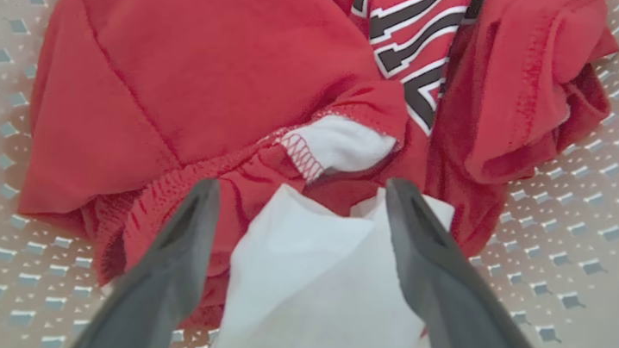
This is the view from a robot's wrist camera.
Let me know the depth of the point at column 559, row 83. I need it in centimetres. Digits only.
14.7

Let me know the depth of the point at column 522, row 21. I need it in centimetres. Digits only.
14.4

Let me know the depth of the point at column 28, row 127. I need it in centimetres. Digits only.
16.0

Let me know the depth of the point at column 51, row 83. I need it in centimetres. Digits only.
14.8

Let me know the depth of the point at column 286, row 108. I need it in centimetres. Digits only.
14.9

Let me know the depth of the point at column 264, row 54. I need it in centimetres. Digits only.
15.2

